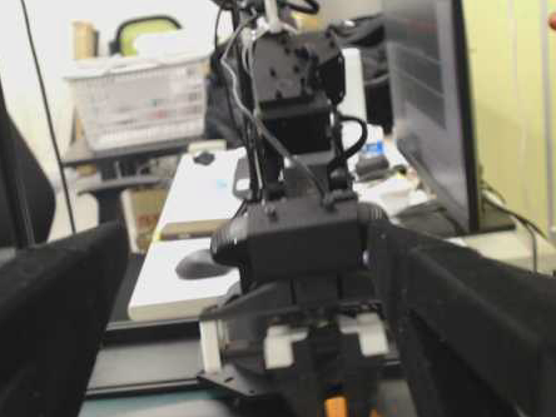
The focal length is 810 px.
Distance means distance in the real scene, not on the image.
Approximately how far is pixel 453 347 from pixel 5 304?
2.32 inches

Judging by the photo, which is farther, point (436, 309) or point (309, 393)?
point (309, 393)

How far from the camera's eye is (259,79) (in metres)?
0.53

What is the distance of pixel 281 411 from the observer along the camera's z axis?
2.449 ft

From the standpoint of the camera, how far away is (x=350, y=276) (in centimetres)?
46.2

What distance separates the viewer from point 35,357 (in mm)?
112

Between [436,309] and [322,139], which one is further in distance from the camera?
[322,139]

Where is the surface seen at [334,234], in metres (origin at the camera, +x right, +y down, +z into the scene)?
(0.031, 0.014, 0.446)

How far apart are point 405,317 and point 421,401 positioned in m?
0.01

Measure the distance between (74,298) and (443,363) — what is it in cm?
5.8

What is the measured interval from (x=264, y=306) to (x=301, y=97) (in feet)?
0.46

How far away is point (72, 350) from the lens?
5.05 inches

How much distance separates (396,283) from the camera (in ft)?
0.46

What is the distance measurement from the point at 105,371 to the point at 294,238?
18.45 inches

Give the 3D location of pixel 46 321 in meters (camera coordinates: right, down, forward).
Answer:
(-0.032, 0.015, 0.110)

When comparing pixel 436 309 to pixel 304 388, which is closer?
pixel 436 309

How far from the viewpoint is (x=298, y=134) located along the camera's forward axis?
528 mm

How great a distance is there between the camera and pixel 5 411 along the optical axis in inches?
4.70

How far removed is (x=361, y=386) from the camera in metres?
0.46

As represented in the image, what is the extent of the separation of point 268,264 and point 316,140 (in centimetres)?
11.3

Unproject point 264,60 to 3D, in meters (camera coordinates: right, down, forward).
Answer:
(-0.009, -0.098, 0.539)
